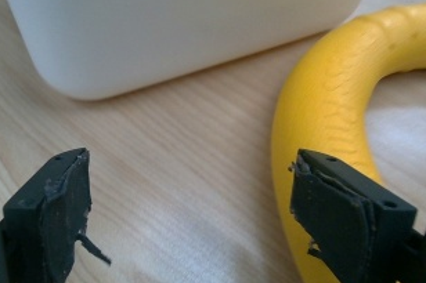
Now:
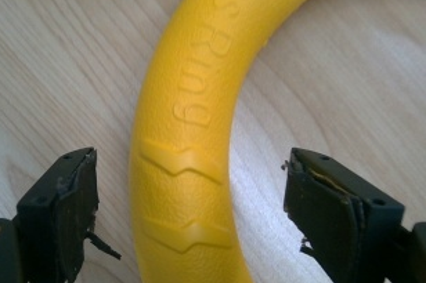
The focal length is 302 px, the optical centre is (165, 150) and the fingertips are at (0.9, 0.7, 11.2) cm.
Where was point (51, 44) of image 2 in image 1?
[156, 150]
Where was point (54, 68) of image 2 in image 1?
[163, 169]
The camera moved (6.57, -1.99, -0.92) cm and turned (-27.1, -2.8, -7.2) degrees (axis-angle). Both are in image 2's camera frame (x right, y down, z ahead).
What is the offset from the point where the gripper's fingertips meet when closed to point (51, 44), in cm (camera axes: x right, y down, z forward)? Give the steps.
In image 1: (156, 150)
Lens distortion: small
Corrected for the turn = (156, 150) rotated by (27.1, 2.8, 7.2) degrees = (181, -4)
Shift in x = 181 - 51 = 130 px
Pixels from centre = 181 - 165 = 16 px
Depth = (focal length * move right - pixels from centre * move ahead) / shift = (302 * 6.57 - 16 * (-0.92)) / 130 = (1984.14 - (-14.72)) / 130 = 1998.86 / 130 = 15.4 cm
Right of the camera = (x - centre x) * depth / focal length = (51 - 165) * 15.4 / 302 = -5.8 cm
Down from the camera = (y - centre y) * depth / focal length = (44 - 150) * 15.4 / 302 = -5.4 cm
From the fingertips = (right, down, depth) - fingertips = (-5.8, -5.4, 15.4) - (0.9, 0.7, 11.2) = (-6.7, -6.1, 4.2) cm
Between the fingers? no
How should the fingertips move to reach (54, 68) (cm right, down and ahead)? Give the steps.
In image 1: (163, 169)
Lens distortion: small
Corrected for the turn = (163, 169) rotated by (27.1, 2.8, 7.2) degrees = (186, 20)
Shift in x = 186 - 54 = 132 px
Pixels from centre = 186 - 165 = 21 px
Depth = (focal length * move right - pixels from centre * move ahead) / shift = (302 * 6.57 - 21 * (-0.92)) / 132 = (1984.14 - (-19.32)) / 132 = 2003.46 / 132 = 15.2 cm
Right of the camera = (x - centre x) * depth / focal length = (54 - 165) * 15.2 / 302 = -5.6 cm
Down from the camera = (y - centre y) * depth / focal length = (68 - 150) * 15.2 / 302 = -4.1 cm
From the fingertips = (right, down, depth) - fingertips = (-5.6, -4.1, 15.2) - (0.9, 0.7, 11.2) = (-6.5, -4.8, 4.0) cm
Between the fingers? no
